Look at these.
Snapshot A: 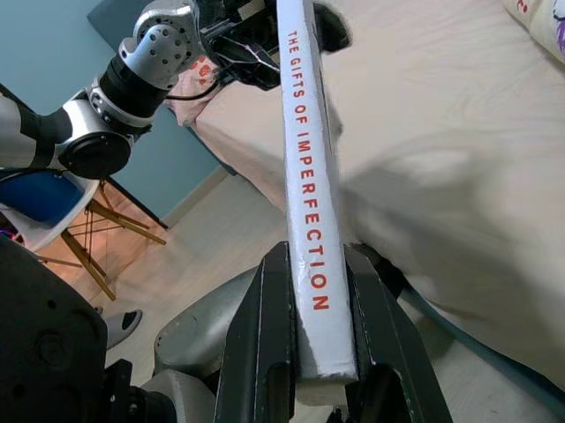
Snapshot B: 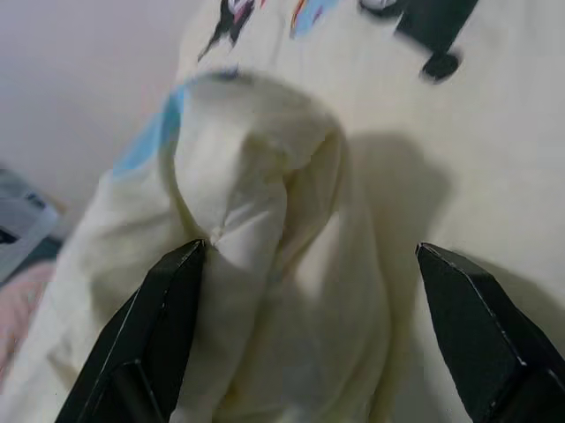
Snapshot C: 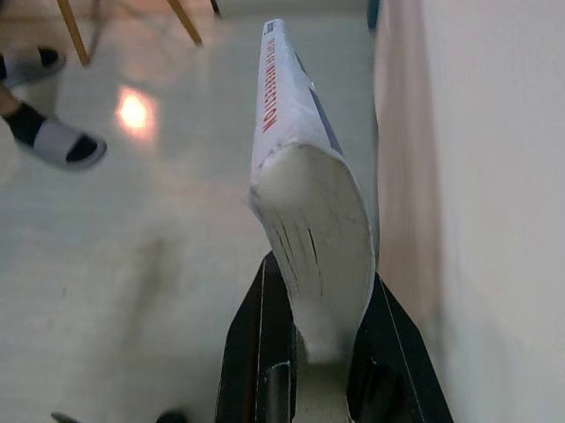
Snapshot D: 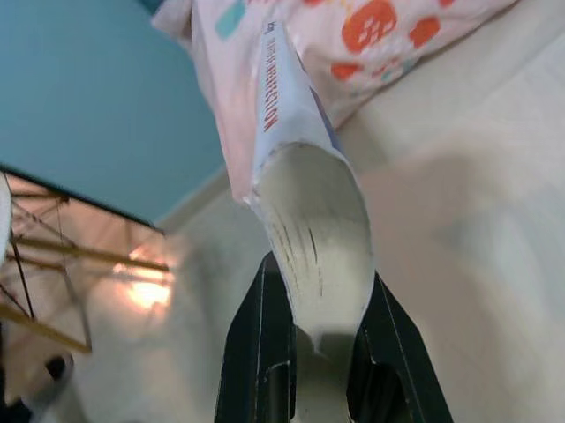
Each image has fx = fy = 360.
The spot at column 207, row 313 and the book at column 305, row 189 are 90.1 cm apart.
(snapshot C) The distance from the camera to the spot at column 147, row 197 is 88.9 cm.
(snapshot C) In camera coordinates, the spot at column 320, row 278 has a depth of 6.6 cm.
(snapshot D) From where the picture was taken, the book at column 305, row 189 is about 6.5 cm away.
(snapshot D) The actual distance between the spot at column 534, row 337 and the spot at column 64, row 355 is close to 123.3 cm.
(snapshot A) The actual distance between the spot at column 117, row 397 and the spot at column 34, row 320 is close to 8.2 cm.
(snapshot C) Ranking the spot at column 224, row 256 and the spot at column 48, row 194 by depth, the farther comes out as the spot at column 48, row 194.
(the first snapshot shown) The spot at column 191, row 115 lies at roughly 137.3 cm from the camera.
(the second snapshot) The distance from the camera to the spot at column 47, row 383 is 10.1 cm.
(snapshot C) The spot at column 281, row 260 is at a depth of 6.5 cm.
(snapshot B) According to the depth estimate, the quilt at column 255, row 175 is 9.6 cm from the camera.
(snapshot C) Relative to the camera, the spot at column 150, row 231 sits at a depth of 85.2 cm.
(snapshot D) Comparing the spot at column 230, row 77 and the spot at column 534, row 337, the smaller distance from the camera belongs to the spot at column 534, row 337.
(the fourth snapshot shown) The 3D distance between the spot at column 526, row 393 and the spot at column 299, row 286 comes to 19.9 cm.
